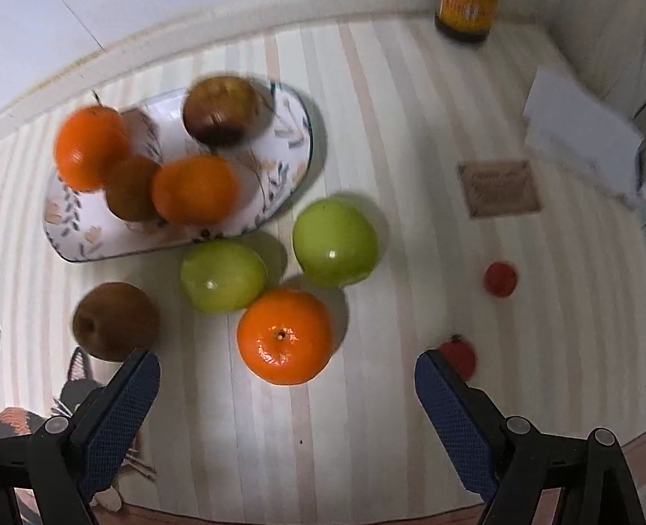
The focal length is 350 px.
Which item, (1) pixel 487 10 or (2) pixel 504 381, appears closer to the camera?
(2) pixel 504 381

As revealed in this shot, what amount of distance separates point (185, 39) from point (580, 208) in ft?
1.444

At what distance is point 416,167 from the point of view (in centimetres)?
27.0

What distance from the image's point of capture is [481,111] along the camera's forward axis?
0.278 meters

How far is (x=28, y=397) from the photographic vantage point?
249 millimetres

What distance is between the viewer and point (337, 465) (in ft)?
0.730

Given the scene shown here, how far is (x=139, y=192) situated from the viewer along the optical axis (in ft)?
0.756

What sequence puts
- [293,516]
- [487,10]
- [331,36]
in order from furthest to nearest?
[331,36], [487,10], [293,516]

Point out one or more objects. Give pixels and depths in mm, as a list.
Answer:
- orange [286,337]: 202 mm
- small red fruit [459,354]: 216 mm

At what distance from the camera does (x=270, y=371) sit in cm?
20.2

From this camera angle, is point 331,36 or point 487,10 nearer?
point 487,10

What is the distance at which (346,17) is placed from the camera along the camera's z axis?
1.040ft

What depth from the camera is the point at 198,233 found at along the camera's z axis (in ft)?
0.818

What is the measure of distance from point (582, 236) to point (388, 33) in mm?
278

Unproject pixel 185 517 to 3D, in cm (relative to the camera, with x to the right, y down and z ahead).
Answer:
(-10.9, 21.7, 21.6)

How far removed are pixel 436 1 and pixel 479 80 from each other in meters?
0.116

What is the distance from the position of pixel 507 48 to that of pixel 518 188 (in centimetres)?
18.4

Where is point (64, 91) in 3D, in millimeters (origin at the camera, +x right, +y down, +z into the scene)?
(-332, -226, 319)
